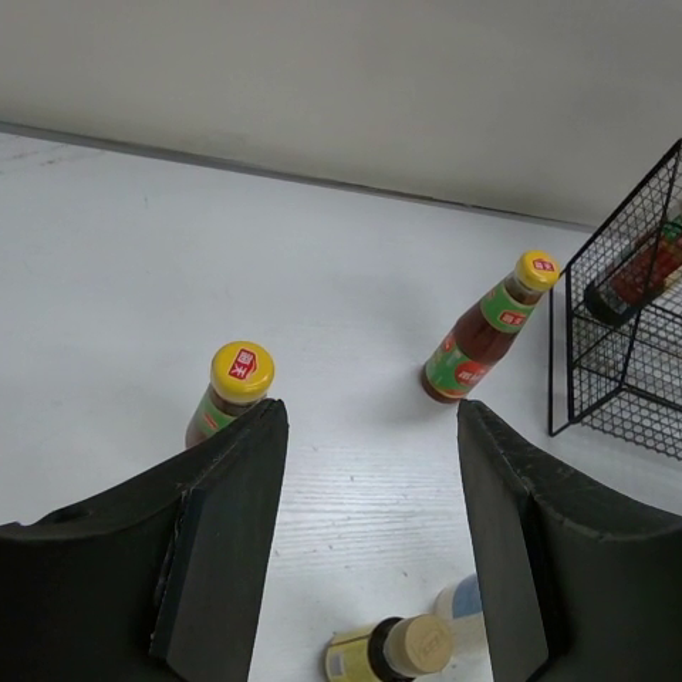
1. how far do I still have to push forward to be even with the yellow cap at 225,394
3.3 in
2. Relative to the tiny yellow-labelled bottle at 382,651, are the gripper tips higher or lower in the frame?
Higher
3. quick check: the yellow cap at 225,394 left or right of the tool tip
Left
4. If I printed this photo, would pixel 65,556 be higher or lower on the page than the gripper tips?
Lower
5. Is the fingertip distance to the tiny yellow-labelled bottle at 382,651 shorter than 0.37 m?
Yes
